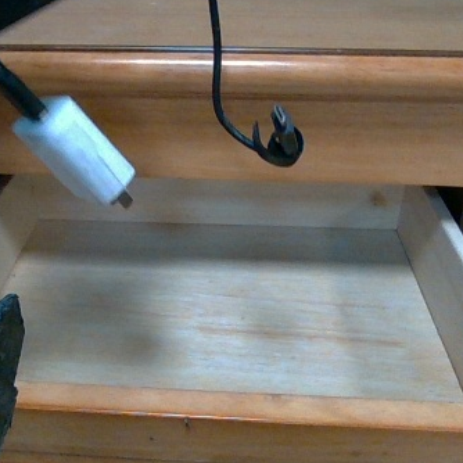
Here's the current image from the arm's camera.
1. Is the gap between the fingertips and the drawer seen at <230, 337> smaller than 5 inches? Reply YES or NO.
NO
